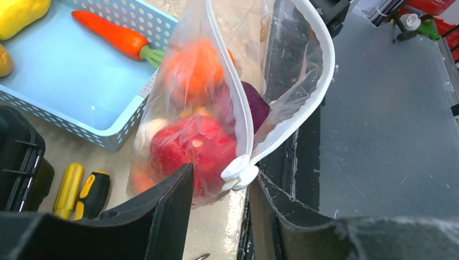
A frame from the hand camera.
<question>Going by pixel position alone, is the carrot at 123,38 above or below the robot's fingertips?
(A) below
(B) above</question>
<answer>B</answer>
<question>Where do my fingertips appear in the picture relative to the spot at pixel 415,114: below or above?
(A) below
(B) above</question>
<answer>A</answer>
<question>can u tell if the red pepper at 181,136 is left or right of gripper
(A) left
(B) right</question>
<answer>A</answer>
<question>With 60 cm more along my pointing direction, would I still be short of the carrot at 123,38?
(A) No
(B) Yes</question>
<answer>A</answer>
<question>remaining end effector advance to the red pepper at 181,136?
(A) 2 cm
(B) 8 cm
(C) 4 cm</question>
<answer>A</answer>
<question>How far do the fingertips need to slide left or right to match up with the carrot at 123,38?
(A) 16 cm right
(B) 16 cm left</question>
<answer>B</answer>
